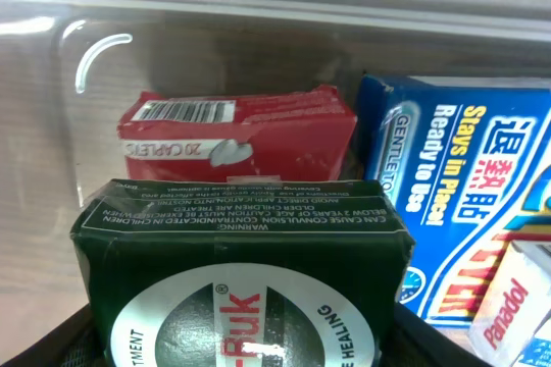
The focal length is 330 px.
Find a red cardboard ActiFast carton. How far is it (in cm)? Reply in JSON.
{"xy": [211, 139], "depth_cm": 9.1}
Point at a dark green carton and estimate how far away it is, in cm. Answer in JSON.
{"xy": [243, 274], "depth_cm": 6.0}
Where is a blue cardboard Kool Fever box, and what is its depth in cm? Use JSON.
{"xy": [460, 130], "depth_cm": 9.4}
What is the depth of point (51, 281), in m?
0.179
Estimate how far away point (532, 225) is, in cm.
10.9
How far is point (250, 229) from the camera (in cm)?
6.1
